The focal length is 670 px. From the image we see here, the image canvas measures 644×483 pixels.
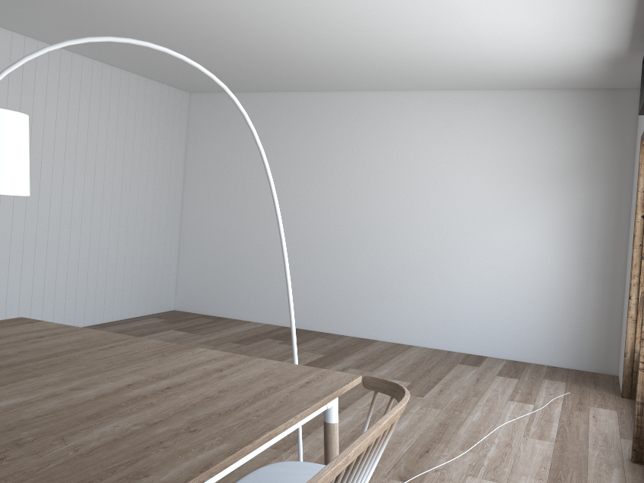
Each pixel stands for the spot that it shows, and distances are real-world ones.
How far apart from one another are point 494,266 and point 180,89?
4399 millimetres

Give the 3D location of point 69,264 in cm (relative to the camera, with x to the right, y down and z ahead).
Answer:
(-262, 24, 687)

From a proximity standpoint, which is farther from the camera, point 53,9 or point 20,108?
point 20,108

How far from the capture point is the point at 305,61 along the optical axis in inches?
252

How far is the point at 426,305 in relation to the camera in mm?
7488

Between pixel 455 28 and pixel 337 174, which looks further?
pixel 337 174

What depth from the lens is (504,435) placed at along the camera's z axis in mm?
4584

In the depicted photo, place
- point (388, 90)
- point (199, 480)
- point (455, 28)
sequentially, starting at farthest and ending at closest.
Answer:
1. point (388, 90)
2. point (455, 28)
3. point (199, 480)

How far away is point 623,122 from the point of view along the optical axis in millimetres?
6727

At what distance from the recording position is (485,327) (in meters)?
7.26

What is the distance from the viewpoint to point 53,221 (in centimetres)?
660

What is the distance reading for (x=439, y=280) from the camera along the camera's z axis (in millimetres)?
7432

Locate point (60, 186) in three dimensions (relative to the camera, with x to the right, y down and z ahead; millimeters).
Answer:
(-2636, -556, 6642)

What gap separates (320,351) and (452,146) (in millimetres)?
2638

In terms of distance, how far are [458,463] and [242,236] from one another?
16.1 feet

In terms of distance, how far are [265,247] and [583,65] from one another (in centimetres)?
412

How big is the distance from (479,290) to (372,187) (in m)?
1.66

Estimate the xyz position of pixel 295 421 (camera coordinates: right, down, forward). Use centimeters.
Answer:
(-8, 57, 215)

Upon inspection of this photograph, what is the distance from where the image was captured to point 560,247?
696cm

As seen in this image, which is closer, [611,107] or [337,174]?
[611,107]

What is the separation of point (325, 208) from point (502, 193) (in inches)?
79.8

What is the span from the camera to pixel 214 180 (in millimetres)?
8487

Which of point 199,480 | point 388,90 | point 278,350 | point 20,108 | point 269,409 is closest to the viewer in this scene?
point 199,480
